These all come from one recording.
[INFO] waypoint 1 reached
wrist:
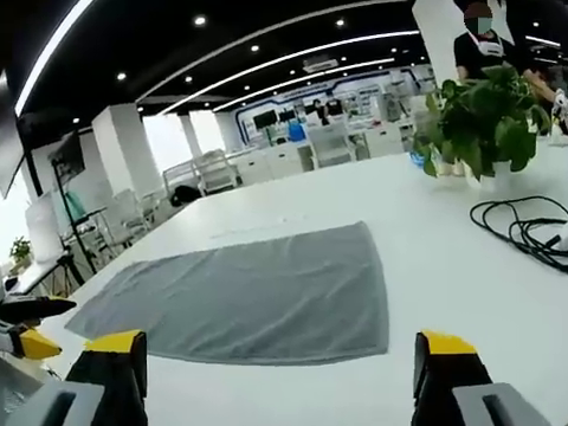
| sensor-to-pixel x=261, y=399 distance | 21.0cm |
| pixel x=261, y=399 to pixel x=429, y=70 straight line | 771.1cm |
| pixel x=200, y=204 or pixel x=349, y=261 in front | pixel x=349, y=261 |
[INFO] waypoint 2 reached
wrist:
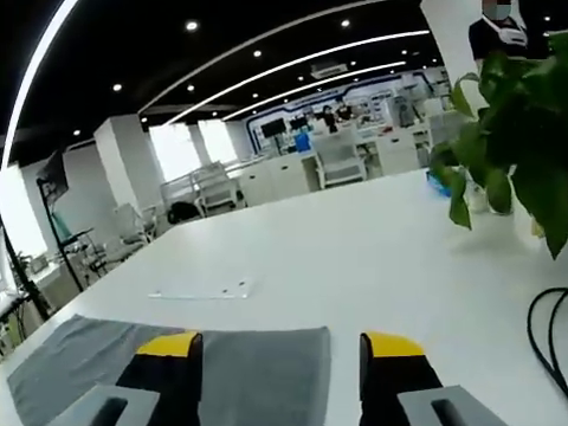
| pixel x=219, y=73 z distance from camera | 440.5cm |
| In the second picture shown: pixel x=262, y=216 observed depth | 83.1cm |
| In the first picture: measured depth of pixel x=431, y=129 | 53.8cm |
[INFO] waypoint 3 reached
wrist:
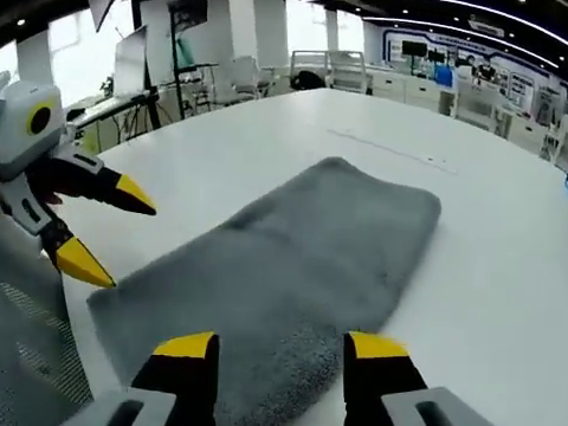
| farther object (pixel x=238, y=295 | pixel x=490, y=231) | pixel x=490, y=231 |
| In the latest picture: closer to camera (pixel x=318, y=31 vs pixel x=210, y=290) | pixel x=210, y=290 |
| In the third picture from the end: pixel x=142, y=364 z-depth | 7.6cm |
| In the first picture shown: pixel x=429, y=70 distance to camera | 528.1cm |
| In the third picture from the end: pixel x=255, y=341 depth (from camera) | 29.8cm |
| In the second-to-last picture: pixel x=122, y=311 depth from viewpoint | 46.3cm |
